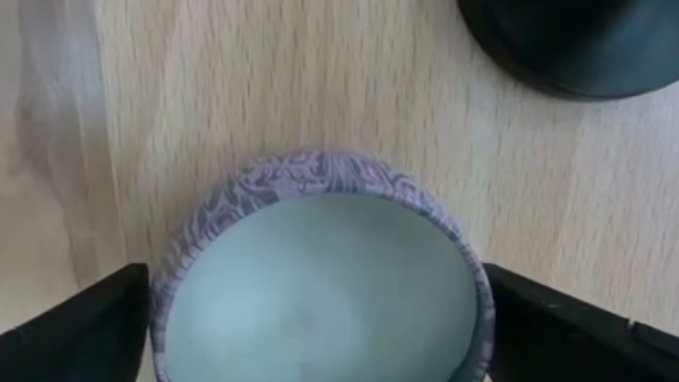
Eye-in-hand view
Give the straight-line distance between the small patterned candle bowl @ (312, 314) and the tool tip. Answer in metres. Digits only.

0.011

